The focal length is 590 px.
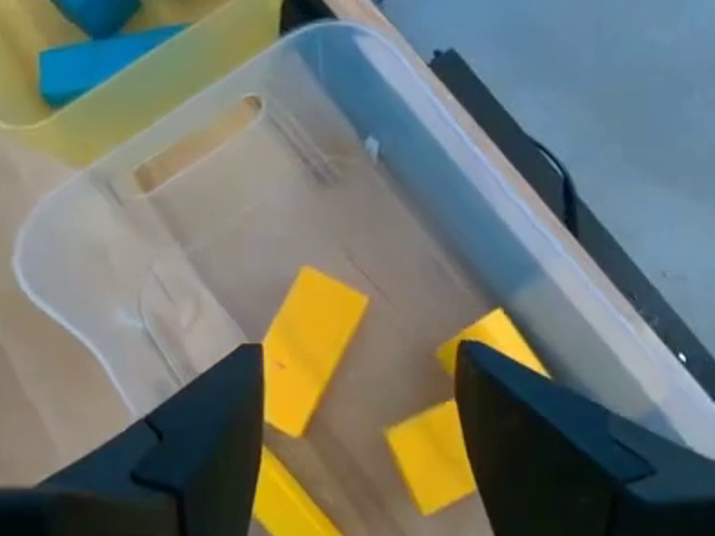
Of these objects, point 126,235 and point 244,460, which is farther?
point 126,235

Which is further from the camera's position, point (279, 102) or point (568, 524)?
point (279, 102)

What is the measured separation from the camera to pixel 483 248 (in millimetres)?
249

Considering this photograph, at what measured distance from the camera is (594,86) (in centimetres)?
125.1

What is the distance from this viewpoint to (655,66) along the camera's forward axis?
49.81 inches

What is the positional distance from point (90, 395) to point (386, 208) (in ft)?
0.500

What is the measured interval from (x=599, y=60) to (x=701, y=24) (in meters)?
0.236

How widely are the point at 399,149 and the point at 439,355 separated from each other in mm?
89

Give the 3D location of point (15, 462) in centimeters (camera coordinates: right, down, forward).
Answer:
(-14.4, 8.2, 23.7)

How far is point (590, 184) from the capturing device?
47.15 inches

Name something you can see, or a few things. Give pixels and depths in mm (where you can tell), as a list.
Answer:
- yellow bin (111, 46): 254 mm
- clear bin (319, 173)

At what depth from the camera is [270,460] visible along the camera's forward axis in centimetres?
21.5

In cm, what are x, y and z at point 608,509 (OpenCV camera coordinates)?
(2.6, 2.5, 6.3)

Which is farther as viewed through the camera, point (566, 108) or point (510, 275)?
point (566, 108)

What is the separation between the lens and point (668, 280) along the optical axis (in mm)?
1153

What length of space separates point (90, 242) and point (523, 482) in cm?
23.4

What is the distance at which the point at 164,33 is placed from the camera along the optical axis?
26.0cm

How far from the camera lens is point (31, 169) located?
0.270 m
